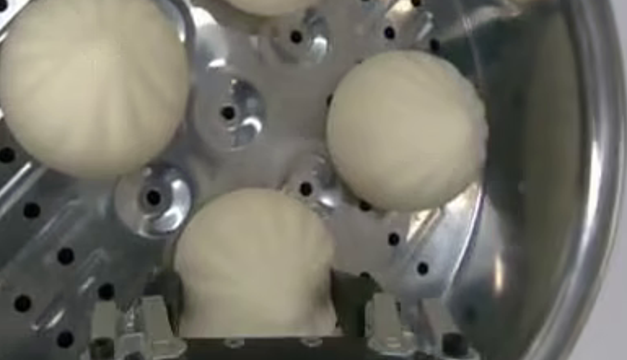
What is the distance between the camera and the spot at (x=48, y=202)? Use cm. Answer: About 20.8 cm from the camera.
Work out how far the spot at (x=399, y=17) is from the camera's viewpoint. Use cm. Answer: 27.4 cm from the camera.
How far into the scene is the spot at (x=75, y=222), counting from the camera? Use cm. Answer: Maybe 21.2 cm.
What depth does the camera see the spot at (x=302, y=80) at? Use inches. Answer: That's 9.9 in.
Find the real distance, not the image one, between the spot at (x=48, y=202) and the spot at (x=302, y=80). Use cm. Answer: That's roughly 12.5 cm.
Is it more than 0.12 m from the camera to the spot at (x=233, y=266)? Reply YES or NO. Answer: YES
